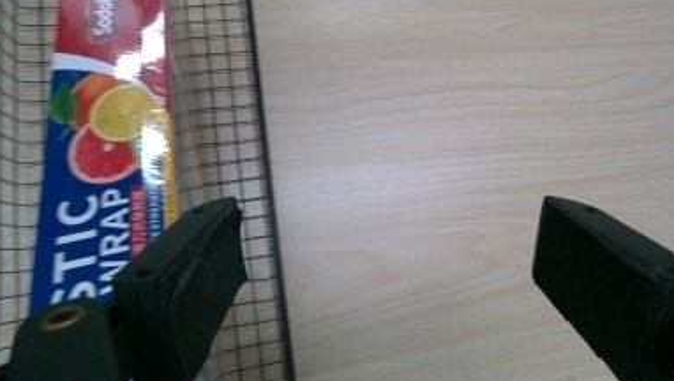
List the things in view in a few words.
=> Plastic wrap box, wire mesh basket, black gripper fingers, wood-grain surface
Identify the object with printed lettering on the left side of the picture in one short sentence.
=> It is a box of plastic wrap with citrus fruit pictured on it.
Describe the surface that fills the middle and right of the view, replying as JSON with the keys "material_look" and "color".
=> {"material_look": "wood grain", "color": "light beige"}
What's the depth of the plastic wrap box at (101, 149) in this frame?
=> around 16.2 cm
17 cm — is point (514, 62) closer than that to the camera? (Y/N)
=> N
